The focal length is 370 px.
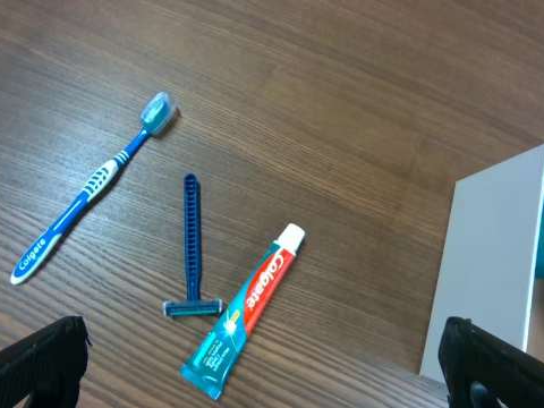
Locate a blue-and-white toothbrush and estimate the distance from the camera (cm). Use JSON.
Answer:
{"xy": [88, 186], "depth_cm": 28.5}

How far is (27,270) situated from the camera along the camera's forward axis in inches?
10.57

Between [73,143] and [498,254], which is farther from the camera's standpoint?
[73,143]

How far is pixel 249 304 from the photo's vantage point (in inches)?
11.10

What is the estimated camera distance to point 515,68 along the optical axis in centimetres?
41.7

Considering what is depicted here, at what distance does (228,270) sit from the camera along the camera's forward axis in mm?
302

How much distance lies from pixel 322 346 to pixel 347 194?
0.440 feet

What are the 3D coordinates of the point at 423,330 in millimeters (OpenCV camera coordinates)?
(132, 110, 321)

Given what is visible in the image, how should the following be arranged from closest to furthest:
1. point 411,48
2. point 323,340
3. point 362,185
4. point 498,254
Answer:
point 498,254
point 323,340
point 362,185
point 411,48

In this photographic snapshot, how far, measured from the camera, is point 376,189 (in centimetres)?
34.6

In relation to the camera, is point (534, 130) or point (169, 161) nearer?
point (169, 161)

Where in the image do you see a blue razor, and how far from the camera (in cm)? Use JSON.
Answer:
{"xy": [190, 249], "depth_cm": 29.4}

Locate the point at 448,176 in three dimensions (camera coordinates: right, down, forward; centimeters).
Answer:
(17.4, -2.7, 36.5)

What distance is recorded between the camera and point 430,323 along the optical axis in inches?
12.74

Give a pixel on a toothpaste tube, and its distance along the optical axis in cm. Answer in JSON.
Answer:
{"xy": [241, 312], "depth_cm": 28.0}

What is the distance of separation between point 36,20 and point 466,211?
423 mm

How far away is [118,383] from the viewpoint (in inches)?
10.53

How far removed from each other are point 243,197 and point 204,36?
16.4cm

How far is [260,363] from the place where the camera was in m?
0.290

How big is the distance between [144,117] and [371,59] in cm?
23.7
